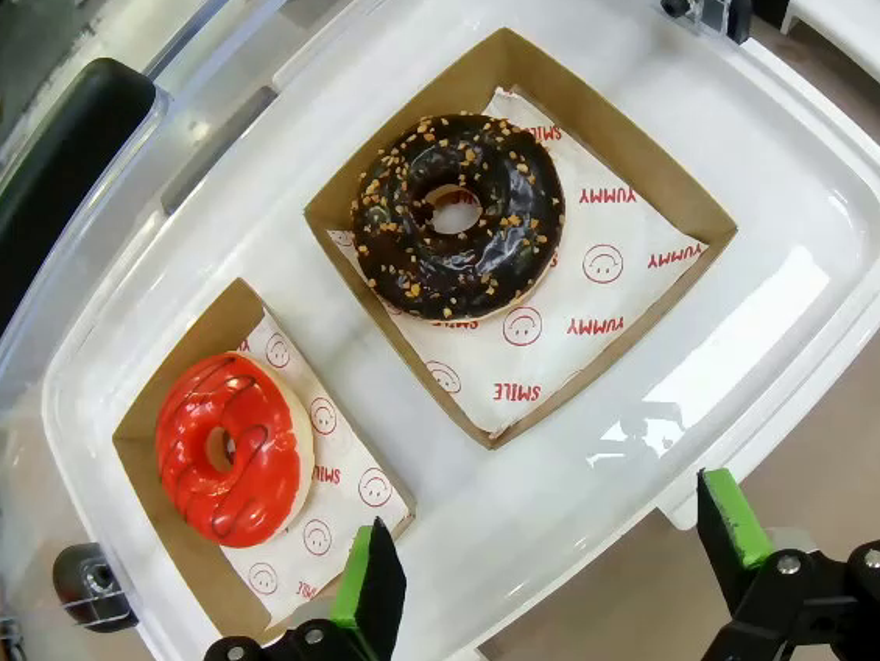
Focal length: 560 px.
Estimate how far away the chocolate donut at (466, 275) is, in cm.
23.6
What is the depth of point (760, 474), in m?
0.220
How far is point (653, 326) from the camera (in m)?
0.220
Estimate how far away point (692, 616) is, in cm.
21.7
